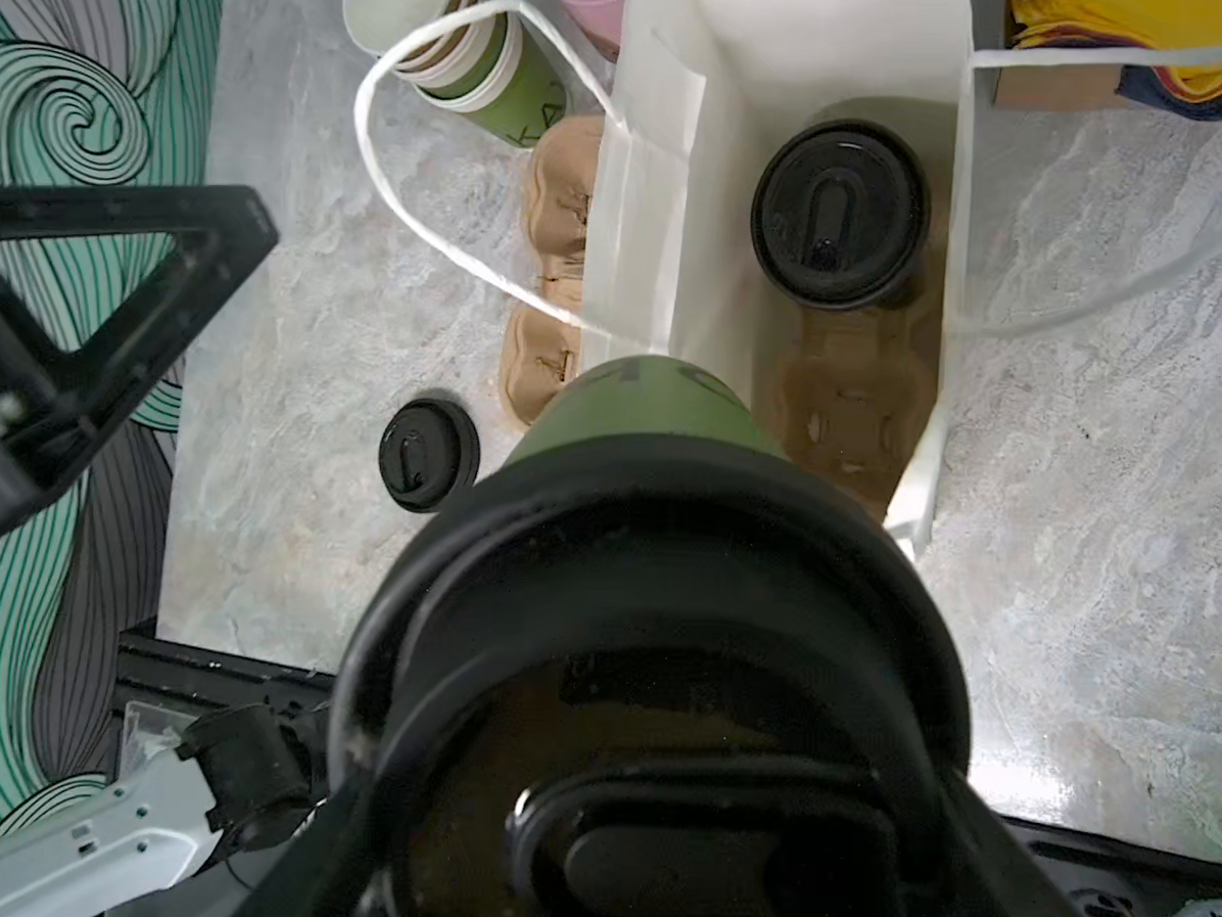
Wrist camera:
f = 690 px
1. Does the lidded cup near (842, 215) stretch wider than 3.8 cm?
yes
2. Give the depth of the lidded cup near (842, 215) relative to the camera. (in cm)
33.9
